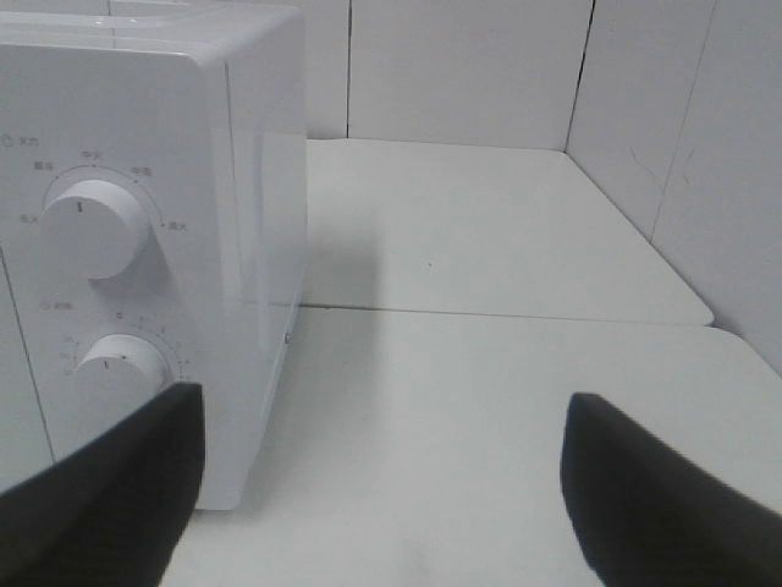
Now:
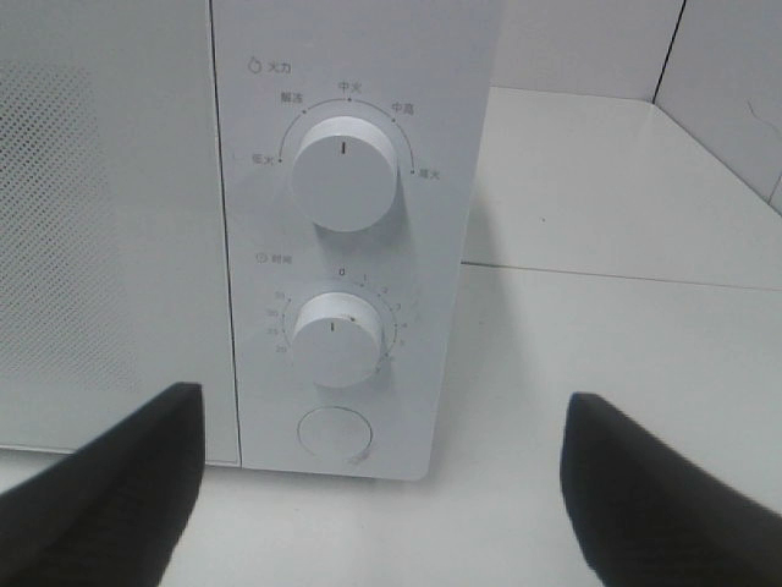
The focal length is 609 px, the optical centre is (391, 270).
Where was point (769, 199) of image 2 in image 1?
[650, 238]
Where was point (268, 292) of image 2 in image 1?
[56, 337]
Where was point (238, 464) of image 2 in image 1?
hidden
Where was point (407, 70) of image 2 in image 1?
[138, 139]
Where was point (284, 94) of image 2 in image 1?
[36, 163]
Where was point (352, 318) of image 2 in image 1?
[124, 356]
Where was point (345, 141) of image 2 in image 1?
[79, 201]
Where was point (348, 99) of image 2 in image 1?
[93, 165]
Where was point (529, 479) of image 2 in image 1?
[349, 505]
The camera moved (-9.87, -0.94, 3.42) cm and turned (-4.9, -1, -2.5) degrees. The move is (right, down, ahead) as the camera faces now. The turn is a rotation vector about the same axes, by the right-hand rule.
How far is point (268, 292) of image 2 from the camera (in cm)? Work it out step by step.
Same point in image 1: (56, 337)
Lens distortion: small
Without the rotation = (56, 337) rotated by (4.9, 1, 2.5) degrees = (70, 270)
Shift in x = 70 - 268 = -198 px
Pixels from centre = 70 - 391 = -321 px
Depth = (focal length · move right - pixels from centre · move ahead) / shift = (609 · (-9.87) - (-321) · 3.42) / (-198) = (-6010.83 - (-1097.82)) / (-198) = -4913.01 / (-198) = 24.8 cm
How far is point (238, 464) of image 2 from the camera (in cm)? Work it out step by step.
Same point in image 1: hidden, so can't triangulate
Depth ≈ 30.6 cm
